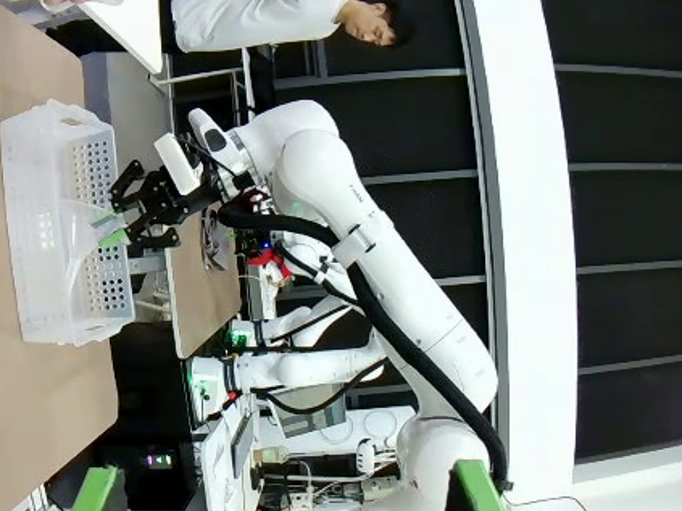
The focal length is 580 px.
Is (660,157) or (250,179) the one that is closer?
(250,179)

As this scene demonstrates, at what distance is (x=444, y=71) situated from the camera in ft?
16.048

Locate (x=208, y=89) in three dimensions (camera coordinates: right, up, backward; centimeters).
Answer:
(-109.3, 142.5, -473.2)

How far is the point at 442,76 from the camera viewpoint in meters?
4.890

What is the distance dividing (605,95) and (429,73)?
60.27 inches

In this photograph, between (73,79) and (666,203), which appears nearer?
(73,79)

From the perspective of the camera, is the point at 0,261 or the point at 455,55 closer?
the point at 0,261

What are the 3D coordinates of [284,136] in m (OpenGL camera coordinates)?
(-0.072, 0.157, -0.754)

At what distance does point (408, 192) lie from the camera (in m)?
4.878

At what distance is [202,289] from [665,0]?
16.235 ft

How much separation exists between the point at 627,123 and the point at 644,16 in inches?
41.65

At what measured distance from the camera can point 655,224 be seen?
14.945 feet

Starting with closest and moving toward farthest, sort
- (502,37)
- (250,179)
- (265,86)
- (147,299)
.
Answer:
(250,179), (147,299), (502,37), (265,86)

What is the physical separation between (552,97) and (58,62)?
13.838 feet

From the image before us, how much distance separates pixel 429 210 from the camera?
487.8 cm

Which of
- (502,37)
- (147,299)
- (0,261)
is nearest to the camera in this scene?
(0,261)

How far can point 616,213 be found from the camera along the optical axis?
179.30 inches

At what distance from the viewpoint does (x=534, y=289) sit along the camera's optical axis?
434.2cm

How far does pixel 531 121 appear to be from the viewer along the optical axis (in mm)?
4311

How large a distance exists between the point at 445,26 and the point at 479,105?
0.960 meters

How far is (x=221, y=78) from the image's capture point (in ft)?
15.435

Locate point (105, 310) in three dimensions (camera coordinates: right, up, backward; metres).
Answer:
(-0.341, -0.076, -0.795)

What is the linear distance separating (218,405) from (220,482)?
28.8cm
